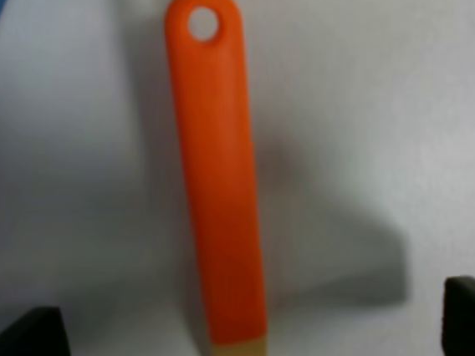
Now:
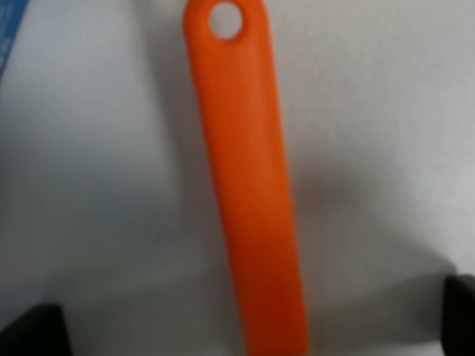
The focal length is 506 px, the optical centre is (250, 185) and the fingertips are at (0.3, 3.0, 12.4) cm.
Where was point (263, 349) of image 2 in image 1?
[227, 332]
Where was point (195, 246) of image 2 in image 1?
[162, 236]
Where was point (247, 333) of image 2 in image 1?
[213, 317]
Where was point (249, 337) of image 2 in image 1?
[214, 321]
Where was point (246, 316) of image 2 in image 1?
[212, 301]
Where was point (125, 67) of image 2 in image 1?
[101, 60]
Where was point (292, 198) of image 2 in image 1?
[258, 188]
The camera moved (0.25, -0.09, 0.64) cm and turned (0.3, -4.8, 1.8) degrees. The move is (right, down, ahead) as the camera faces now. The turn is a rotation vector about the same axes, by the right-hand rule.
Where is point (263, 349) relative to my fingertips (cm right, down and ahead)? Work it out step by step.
Match in image 1: (227, 332)
Lens distortion: small
Corrected for the turn = (227, 332) rotated by (-0.3, 4.8, -1.8) degrees = (274, 335)
Disparity in y = 335 - 349 = -14 px
Pixels from centre = 335 - 185 = 150 px
Depth = (focal length · move down - pixels from centre · move ahead) / disparity = (506 · (-0.09) - 150 · 0.64) / (-14) = (-45.54 - 96) / (-14) = -141.54 / (-14) = 10.1 cm
Right of the camera = (x - centre x) · depth / focal length = (263 - 250) · 10.1 / 506 = 0.3 cm
Down from the camera = (y - centre y) · depth / focal length = (349 - 185) · 10.1 / 506 = 3.3 cm
Offset = (right, down, depth) - fingertips = (0.3, 3.3, 10.1) - (0.3, 3.0, 12.4) = (0.0, 0.3, -2.3) cm
Would the fingertips close on that exact spot? yes
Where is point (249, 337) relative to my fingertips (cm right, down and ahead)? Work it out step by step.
Match in image 1: (214, 321)
Lens distortion: small
Corrected for the turn = (214, 321) rotated by (-0.3, 4.8, -1.8) degrees = (261, 324)
Disparity in y = 324 - 337 = -13 px
Pixels from centre = 324 - 185 = 139 px
Depth = (focal length · move down - pixels from centre · move ahead) / disparity = (506 · (-0.09) - 139 · 0.64) / (-13) = (-45.54 - 88.96) / (-13) = -134.5 / (-13) = 10.3 cm
Right of the camera = (x - centre x) · depth / focal length = (249 - 250) · 10.3 / 506 = 0.0 cm
Down from the camera = (y - centre y) · depth / focal length = (337 - 185) · 10.3 / 506 = 3.1 cm
Offset = (right, down, depth) - fingertips = (0.0, 3.1, 10.3) - (0.3, 3.0, 12.4) = (-0.3, 0.1, -2.1) cm
Would the fingertips close on that exact spot? yes
